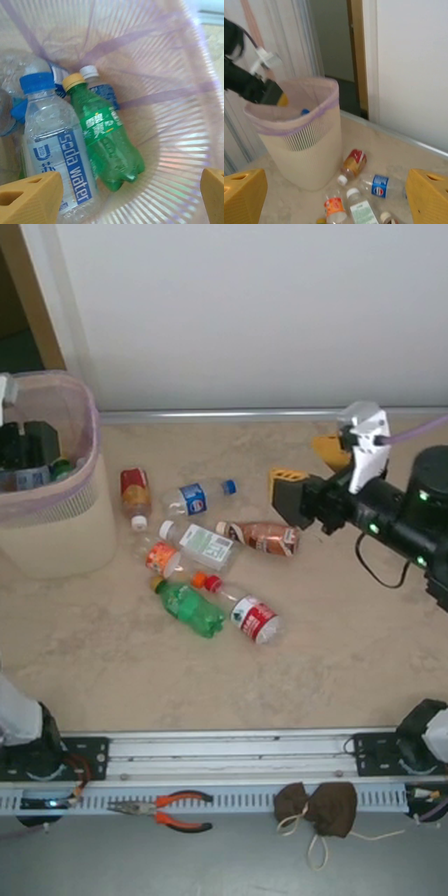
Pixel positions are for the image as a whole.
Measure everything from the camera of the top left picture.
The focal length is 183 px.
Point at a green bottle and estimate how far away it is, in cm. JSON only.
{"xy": [104, 140], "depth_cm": 21.8}
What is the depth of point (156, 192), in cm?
17.9
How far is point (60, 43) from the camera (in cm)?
25.3
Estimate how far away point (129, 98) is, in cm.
28.0
